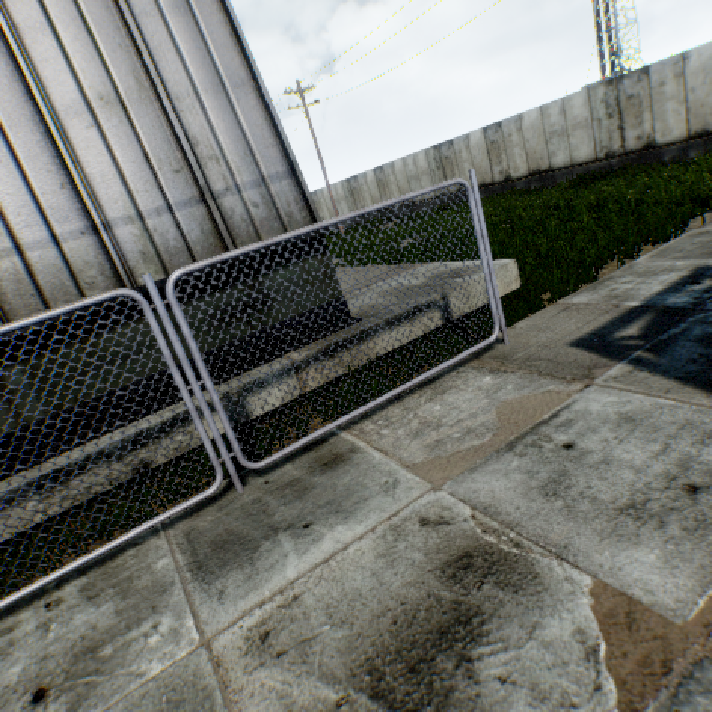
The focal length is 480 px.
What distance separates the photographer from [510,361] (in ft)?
18.9

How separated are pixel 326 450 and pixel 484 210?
59.9 feet

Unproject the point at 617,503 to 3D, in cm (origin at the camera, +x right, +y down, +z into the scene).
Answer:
(174, 98, 316)

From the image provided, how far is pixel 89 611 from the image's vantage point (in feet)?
12.2

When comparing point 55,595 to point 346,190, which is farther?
point 346,190

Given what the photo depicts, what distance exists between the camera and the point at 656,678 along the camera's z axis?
2123 millimetres

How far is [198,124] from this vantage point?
6.83 meters

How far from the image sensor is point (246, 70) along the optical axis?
7189mm

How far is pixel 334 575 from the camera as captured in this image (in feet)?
10.9

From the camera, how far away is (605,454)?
365cm

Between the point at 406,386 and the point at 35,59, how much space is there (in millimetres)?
6086

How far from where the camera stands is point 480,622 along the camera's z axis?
2.65 m

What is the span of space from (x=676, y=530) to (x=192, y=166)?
6683 millimetres

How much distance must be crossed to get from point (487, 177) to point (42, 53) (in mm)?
23769

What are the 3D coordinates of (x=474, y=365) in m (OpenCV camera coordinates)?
(1.47, 0.13, 5.95)

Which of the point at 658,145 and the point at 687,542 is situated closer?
the point at 687,542

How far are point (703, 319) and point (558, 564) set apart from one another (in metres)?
3.97

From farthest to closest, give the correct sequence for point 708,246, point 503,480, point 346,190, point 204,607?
point 346,190
point 708,246
point 503,480
point 204,607

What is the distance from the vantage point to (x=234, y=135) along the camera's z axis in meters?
7.04

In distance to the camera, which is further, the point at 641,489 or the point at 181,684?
the point at 641,489

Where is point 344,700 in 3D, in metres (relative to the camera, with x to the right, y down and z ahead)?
(-0.06, 1.77, 2.46)

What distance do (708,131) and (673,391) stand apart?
1824 centimetres

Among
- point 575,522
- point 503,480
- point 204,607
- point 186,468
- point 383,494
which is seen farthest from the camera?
point 186,468
